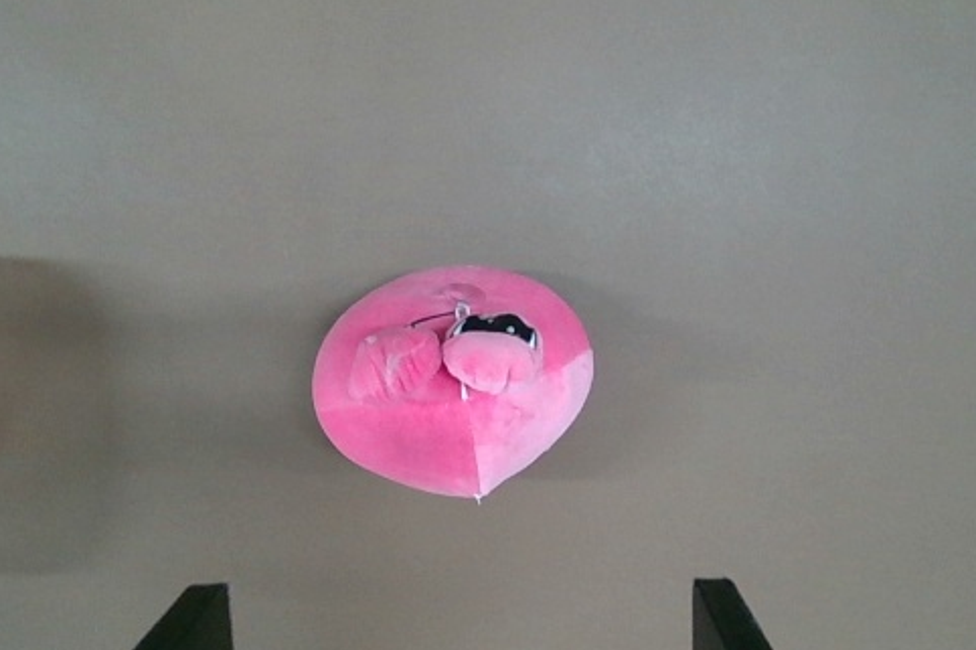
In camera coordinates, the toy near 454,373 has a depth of 44.0 centimetres.
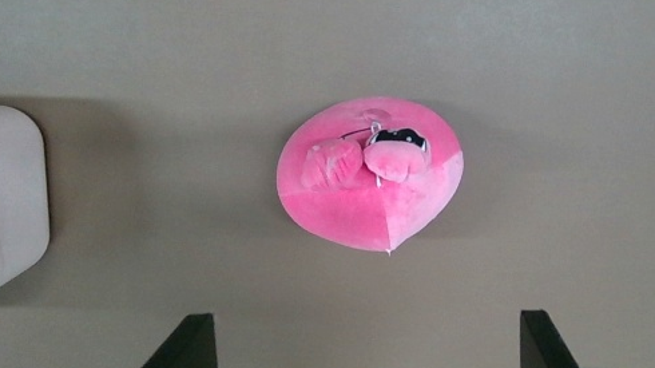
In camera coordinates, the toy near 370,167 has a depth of 43.3 centimetres.
